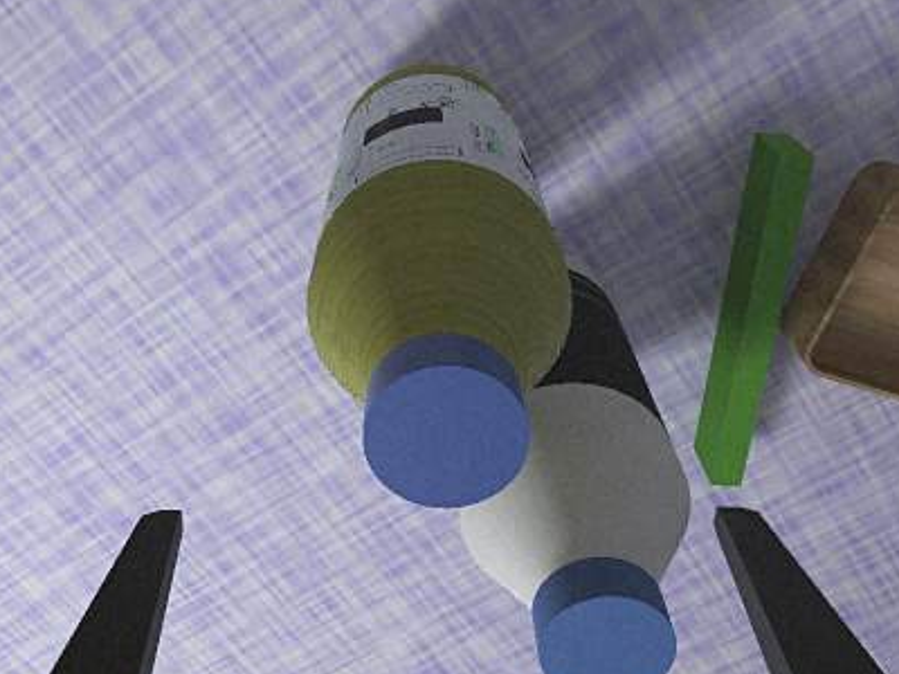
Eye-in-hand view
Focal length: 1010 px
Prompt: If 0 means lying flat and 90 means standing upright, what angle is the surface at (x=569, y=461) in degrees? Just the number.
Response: 62

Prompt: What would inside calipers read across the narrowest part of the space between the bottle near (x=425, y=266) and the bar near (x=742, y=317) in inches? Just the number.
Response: 3.0

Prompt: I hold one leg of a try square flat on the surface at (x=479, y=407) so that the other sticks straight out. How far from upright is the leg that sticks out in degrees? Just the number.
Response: 0

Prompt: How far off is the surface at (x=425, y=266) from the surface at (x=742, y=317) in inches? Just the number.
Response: 7.0

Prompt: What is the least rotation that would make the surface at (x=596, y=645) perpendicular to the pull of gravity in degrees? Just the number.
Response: 0

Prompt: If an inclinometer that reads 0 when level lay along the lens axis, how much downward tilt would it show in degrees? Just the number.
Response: 63

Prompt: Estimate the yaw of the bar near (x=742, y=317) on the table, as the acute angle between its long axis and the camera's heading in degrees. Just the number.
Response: 8

